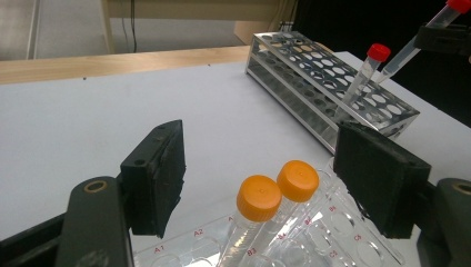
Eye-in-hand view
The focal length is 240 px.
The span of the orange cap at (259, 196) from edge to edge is 2.0 cm.
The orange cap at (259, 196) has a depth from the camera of 11.4 cm.
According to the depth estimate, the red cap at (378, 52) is 26.4 cm from the camera.
